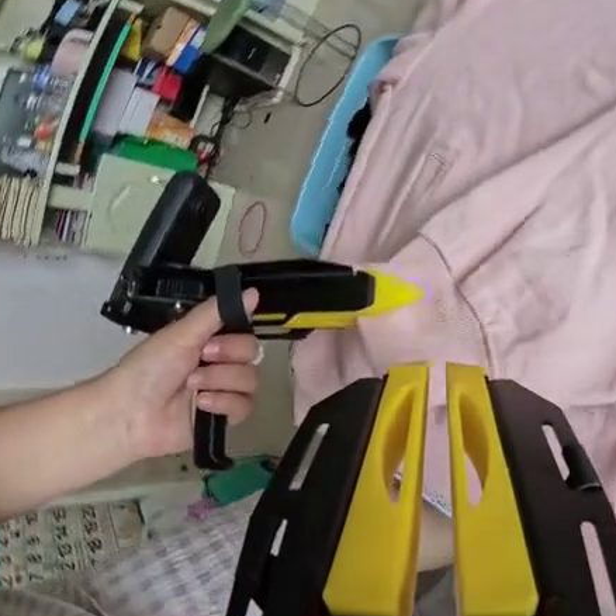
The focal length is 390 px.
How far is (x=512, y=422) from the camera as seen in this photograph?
82mm

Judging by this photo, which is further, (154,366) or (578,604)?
(154,366)

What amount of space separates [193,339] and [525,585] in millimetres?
223

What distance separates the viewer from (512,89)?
1.177ft

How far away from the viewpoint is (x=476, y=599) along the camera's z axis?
0.158ft

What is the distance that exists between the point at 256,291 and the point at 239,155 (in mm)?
2510

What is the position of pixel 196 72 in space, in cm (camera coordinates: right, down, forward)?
(-73.1, -137.0, 218.3)

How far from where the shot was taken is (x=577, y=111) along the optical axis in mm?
296

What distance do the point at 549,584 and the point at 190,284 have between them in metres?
0.24

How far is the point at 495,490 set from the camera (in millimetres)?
67

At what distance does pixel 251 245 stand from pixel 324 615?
7.026ft

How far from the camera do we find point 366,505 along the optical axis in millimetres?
72

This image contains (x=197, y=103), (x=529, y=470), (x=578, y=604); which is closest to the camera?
(x=578, y=604)

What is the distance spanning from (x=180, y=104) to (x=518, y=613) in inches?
113.71

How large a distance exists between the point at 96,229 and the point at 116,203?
0.17m

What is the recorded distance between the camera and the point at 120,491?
6.284 feet

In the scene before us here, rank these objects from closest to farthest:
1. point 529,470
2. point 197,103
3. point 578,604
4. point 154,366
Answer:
point 578,604 < point 529,470 < point 154,366 < point 197,103

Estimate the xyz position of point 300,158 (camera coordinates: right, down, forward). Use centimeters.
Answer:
(-6.5, -71.2, 188.6)

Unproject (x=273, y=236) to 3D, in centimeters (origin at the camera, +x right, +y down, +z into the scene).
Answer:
(-17.3, -34.0, 194.9)

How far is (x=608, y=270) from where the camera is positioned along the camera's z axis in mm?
255

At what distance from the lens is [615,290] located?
0.25 metres

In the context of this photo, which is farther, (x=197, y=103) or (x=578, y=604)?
(x=197, y=103)
